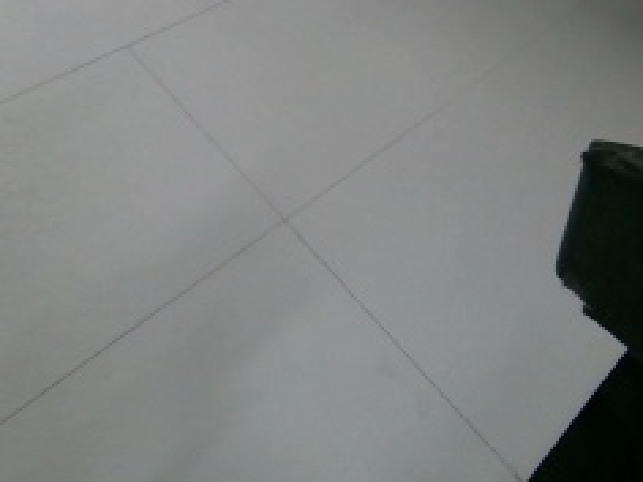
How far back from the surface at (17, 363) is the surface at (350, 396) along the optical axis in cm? roughly 2.9 centimeters
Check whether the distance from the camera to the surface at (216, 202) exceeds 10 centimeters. yes
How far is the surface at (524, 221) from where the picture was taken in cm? roughly 23.8 centimeters
